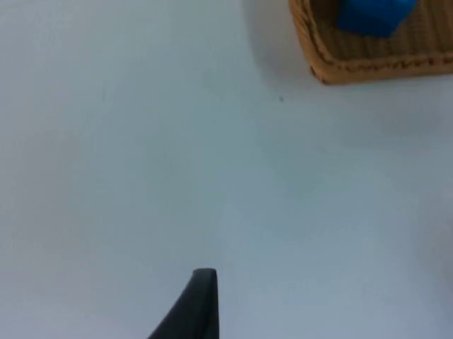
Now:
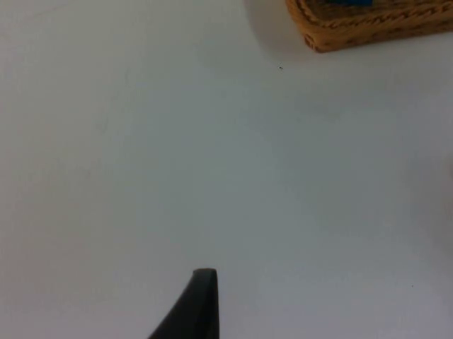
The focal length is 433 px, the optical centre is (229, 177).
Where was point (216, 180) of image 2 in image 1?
[201, 226]
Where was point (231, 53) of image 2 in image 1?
[227, 75]
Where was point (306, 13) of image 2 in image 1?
[319, 49]
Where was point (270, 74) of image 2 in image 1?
[269, 105]
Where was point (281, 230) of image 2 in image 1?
[269, 290]
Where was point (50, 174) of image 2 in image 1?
[6, 207]
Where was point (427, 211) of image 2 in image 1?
[426, 277]
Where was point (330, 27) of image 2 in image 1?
[347, 69]
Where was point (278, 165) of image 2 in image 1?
[271, 213]
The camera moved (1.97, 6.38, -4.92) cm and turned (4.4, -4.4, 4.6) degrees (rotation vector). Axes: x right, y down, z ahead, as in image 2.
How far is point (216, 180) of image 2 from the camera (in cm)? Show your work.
Match in image 1: (201, 226)
Lens distortion: small
With the camera's turn undone = (201, 226) rotated by (-4.4, 4.4, -4.6) degrees = (240, 261)
Disparity in y = 261 - 180 = 81 px
Pixels from centre = 261 - 177 = 84 px
Depth = (focal length * move down - pixels from centre * move ahead) / disparity = (433 * 6.38 - 84 * (-4.92)) / 81 = (2762.54 - (-413.28)) / 81 = 3175.82 / 81 = 39.2 cm
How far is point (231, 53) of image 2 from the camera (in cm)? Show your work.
Match in image 1: (227, 75)
Lens distortion: small
With the camera's turn undone = (227, 75) rotated by (-4.4, 4.4, -4.6) degrees = (253, 109)
Disparity in y = 109 - 53 = 56 px
Pixels from centre = 109 - 177 = -68 px
Depth = (focal length * move down - pixels from centre * move ahead) / disparity = (433 * 6.38 - (-68) * (-4.92)) / 56 = (2762.54 - 334.56) / 56 = 2427.98 / 56 = 43.4 cm
